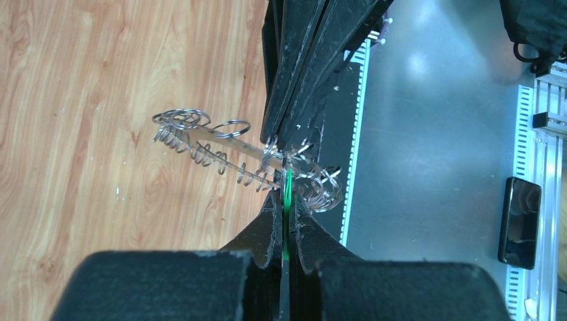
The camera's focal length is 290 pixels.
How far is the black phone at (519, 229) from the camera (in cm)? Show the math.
Actual size ≈ 16.4 cm
Edges: (515, 266), (525, 180)
Size in pixels = √((525 - 515)² + (266 - 180)²) = 87 px
Distance from the camera = focal length × actual size / size in pixels = 290 × 16.4 / 87 = 54.7 cm
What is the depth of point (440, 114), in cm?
52.6
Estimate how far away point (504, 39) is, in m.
0.58
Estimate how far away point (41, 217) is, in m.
0.36
